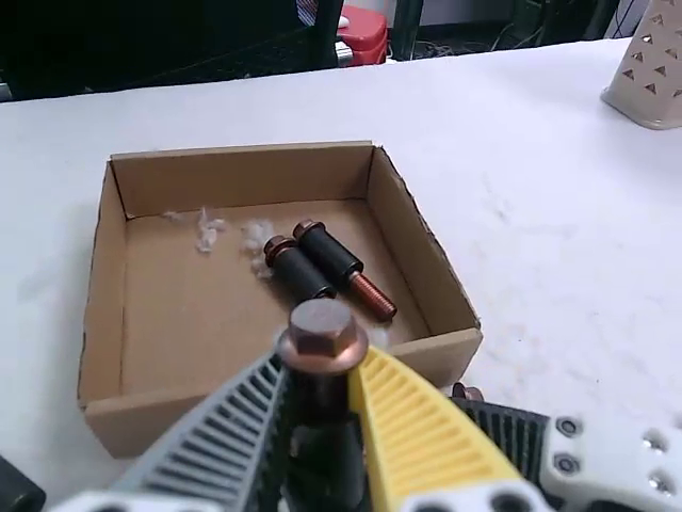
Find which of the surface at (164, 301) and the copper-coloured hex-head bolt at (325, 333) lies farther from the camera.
The surface at (164, 301).
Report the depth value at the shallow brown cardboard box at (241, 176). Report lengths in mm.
297 mm.
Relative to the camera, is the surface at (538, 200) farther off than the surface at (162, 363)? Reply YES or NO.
YES.
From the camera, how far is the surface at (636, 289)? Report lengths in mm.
280 mm.
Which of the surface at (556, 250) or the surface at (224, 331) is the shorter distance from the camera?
The surface at (224, 331).
